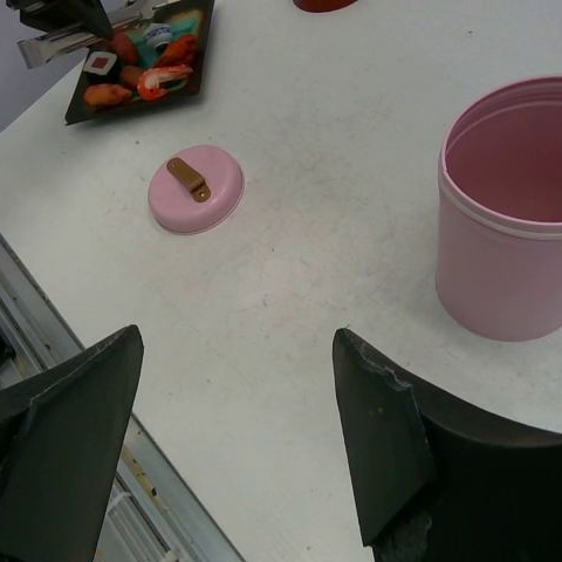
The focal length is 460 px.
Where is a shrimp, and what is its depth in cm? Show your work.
Position in the image: (152, 79)
Edges: (141, 94), (176, 66)
Size in pixels = sqrt((176 - 141)**2 + (94 - 66)**2) = 45 px
Actual size ~ 5.8 cm
Depth = focal length * actual size / size in pixels = 460 * 5.8 / 45 = 59.3 cm
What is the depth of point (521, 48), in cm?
46.7
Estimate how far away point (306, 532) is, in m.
0.332
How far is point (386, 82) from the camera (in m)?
0.504
